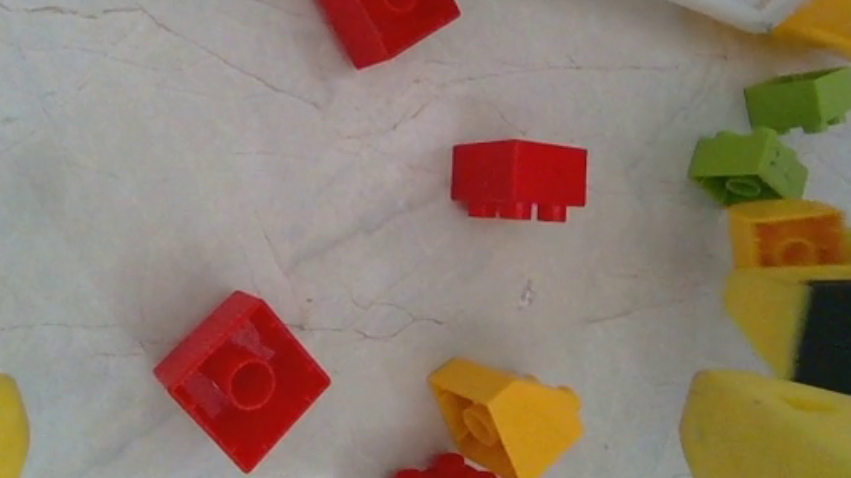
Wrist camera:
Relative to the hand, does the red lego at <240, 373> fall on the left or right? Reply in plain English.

With the gripper as reference, the red lego at <240, 373> sits to the left.

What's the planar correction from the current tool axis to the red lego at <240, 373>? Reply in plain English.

To line the gripper up with the red lego at <240, 373> in its own frame, it should move 2.8 centimeters to the left and 5.2 centimeters down.

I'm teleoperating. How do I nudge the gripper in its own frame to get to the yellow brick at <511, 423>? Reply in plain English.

Along the gripper's own axes, the yellow brick at <511, 423> is offset from the fingertips by 4.8 centimeters to the right, 8.4 centimeters down and 7.2 centimeters forward.

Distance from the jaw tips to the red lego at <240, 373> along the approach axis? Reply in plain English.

The remaining forward travel before the fingers are even with the red lego at <240, 373> is 6.1 centimeters.

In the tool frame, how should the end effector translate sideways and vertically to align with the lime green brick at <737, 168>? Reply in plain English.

To center the lime green brick at <737, 168> on the tool axis, the gripper moves 15.8 centimeters to the right and 4.8 centimeters down.

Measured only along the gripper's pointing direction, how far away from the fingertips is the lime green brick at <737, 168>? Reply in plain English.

The fingertips would draw level with the lime green brick at <737, 168> after a forward move of 16.8 centimeters.

